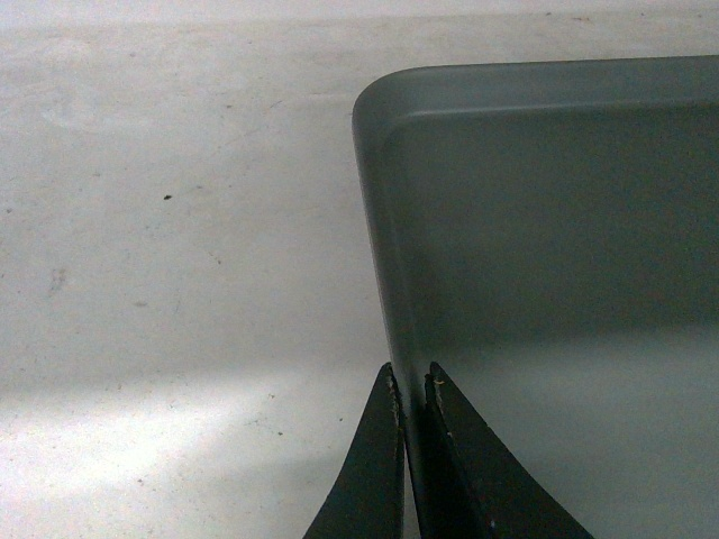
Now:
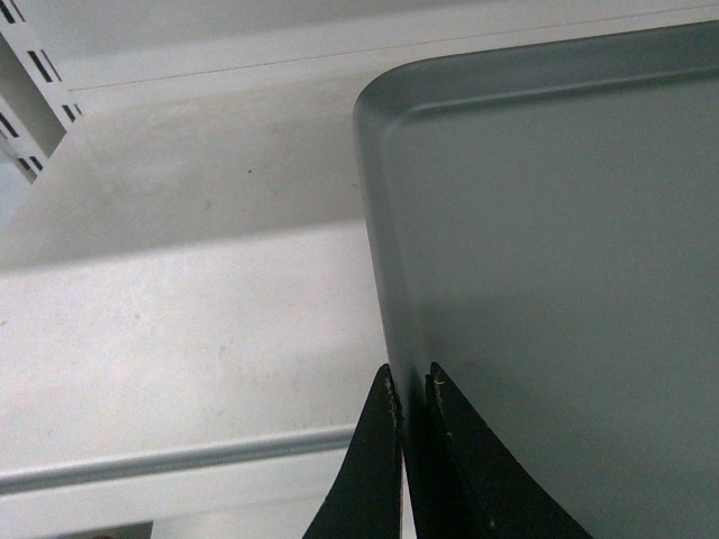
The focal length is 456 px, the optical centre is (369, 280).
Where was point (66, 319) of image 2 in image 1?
out of view
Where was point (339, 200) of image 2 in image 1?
[372, 373]
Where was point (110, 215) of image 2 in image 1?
out of view
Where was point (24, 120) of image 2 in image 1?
out of view
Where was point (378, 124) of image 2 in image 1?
moved
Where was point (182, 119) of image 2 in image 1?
[23, 94]
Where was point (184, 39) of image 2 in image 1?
out of view
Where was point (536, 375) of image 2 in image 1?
moved
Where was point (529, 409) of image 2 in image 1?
moved
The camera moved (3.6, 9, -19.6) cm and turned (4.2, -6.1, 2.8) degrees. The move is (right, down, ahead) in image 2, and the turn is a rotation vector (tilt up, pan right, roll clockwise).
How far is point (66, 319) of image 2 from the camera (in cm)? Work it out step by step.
In image 1: out of view, so can't triangulate
Depth by eye ≈ 26.8 cm
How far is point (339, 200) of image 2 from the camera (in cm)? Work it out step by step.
In image 1: (372, 373)
Lens distortion: small
Corrected for the turn = (372, 373) rotated by (-4.2, 6.1, -2.8) degrees = (427, 408)
Parallax in y = 408 − 200 = 208 px
Pixels from centre = 408 − 280 = 128 px
Depth = (focal length × move down − pixels from centre × move ahead) / parallax = (456 × 9 − 128 × (-19.6)) / 208 = (4104 − (-2508.8)) / 208 = 6612.8 / 208 = 31.8 cm
